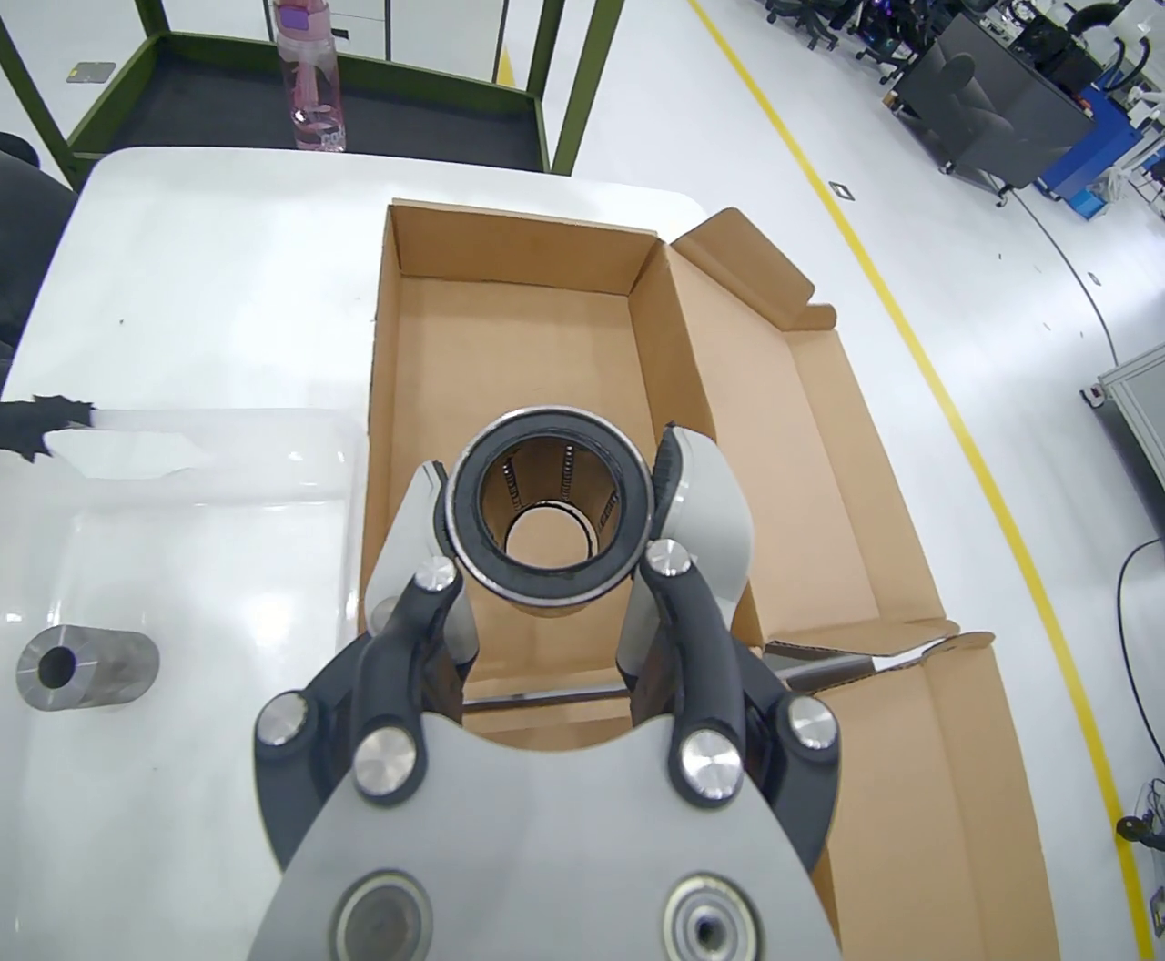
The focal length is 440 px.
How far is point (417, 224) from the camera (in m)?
0.321
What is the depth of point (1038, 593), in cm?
128.7
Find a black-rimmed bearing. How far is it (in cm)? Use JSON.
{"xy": [551, 582], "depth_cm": 10.1}
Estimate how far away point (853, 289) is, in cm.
163.5
